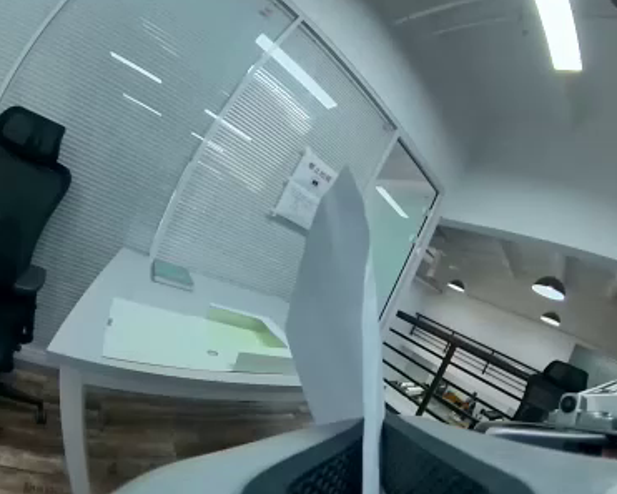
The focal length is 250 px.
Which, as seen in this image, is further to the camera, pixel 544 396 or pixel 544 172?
pixel 544 172

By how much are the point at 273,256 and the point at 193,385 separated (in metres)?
1.113

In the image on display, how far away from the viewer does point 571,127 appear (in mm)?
1430

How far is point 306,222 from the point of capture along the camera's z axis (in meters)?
1.670

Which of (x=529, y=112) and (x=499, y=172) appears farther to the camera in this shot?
(x=499, y=172)

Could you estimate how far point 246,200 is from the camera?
57.44 inches

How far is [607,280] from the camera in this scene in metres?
2.068

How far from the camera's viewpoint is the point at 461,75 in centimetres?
187.2

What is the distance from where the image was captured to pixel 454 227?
2346mm

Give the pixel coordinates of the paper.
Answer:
(341, 320)

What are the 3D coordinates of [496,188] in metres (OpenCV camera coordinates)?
(1.806, -0.669, 2.049)

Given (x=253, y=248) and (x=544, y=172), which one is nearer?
(x=253, y=248)

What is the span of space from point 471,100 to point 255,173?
7.213 ft

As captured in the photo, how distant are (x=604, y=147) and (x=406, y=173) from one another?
1962mm

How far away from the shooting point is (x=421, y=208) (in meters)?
2.311

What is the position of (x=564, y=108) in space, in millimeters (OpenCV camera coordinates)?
(2053, -1371, 1369)

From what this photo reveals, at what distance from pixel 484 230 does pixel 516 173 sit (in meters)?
0.699

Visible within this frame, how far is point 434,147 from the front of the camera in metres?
2.070
